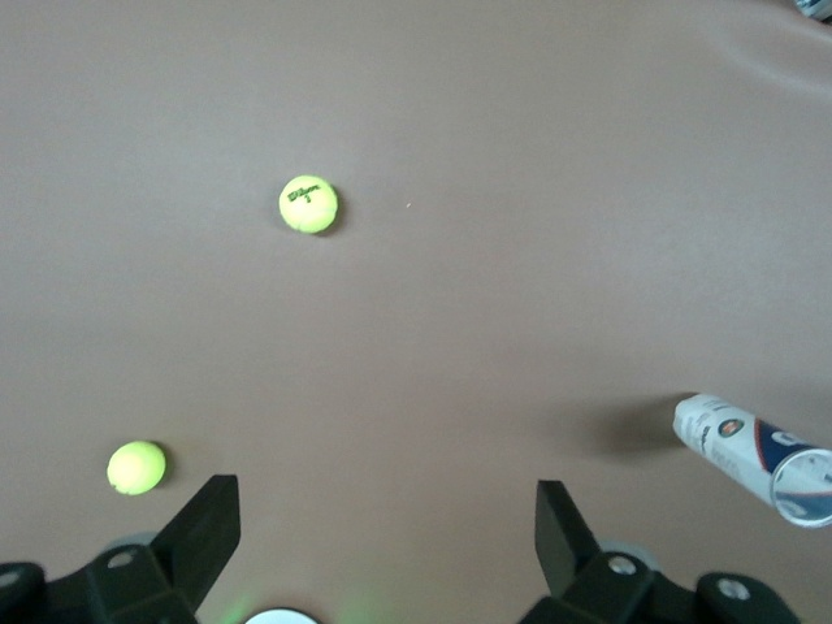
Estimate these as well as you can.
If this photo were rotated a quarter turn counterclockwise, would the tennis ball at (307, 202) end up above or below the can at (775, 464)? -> below
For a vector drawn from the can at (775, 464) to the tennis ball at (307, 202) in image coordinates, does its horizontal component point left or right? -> left
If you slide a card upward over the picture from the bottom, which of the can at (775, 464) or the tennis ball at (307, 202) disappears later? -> the tennis ball
